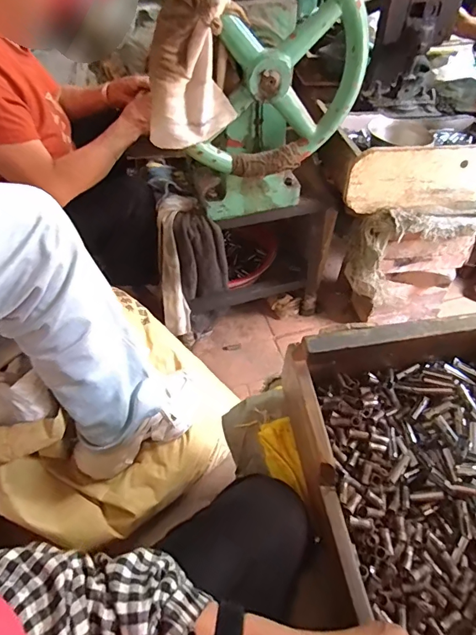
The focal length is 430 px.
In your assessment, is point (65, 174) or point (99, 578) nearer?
point (99, 578)

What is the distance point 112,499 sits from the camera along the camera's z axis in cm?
72.2

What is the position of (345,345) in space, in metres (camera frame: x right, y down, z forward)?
(0.129, 0.033, 0.516)

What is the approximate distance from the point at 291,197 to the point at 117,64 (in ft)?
2.99

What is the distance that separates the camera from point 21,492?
0.67 m

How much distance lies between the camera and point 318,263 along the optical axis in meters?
1.15

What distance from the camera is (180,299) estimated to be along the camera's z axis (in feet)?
3.25

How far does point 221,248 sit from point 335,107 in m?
0.37

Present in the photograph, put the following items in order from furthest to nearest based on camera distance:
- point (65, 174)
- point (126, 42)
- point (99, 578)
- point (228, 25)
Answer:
point (126, 42) → point (65, 174) → point (228, 25) → point (99, 578)

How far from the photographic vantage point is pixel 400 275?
107.3cm

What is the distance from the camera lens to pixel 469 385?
565 millimetres

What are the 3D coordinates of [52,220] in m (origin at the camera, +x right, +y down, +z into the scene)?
(-0.212, -0.112, 0.490)

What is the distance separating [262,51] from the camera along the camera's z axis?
0.63 meters

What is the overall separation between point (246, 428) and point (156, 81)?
518 millimetres

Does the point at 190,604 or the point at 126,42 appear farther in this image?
the point at 126,42

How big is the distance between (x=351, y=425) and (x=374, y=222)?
1.843 ft

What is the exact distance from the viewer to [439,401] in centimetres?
54.9

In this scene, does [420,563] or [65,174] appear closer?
[420,563]

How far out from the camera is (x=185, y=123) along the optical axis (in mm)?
670

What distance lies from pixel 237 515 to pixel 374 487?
0.16 meters

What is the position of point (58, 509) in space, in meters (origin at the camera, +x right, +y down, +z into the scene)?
(-0.270, 0.287, 0.685)

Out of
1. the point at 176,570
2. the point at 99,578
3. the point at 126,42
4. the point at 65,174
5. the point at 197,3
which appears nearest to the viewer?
the point at 99,578

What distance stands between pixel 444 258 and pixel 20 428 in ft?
3.11
